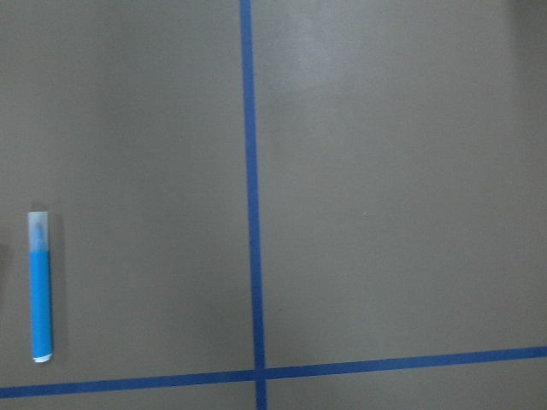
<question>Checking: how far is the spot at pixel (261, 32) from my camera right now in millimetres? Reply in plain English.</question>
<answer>The depth of the spot at pixel (261, 32) is 359 mm.</answer>
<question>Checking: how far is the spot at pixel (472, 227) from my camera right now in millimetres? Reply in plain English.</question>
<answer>The depth of the spot at pixel (472, 227) is 359 mm.</answer>
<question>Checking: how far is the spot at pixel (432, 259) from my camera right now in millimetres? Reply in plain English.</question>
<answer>The depth of the spot at pixel (432, 259) is 359 mm.</answer>
